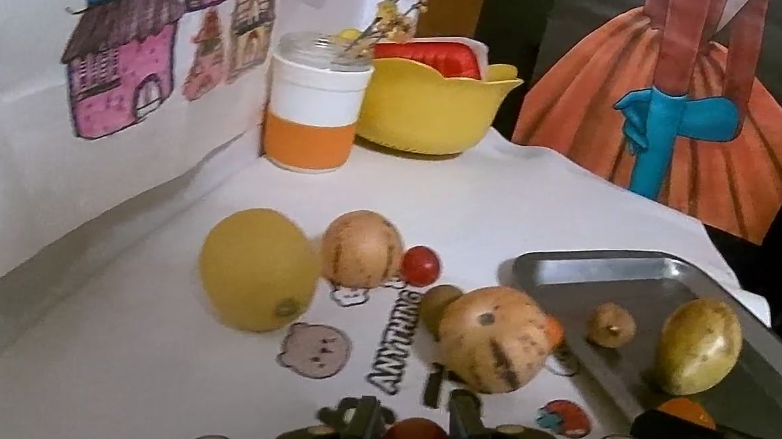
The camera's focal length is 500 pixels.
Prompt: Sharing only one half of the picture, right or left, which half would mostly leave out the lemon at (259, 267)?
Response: right

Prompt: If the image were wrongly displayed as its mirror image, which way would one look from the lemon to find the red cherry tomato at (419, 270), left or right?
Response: left

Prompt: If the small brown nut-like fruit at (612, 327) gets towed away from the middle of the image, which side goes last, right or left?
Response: left

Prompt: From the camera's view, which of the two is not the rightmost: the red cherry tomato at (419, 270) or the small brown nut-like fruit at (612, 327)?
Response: the red cherry tomato

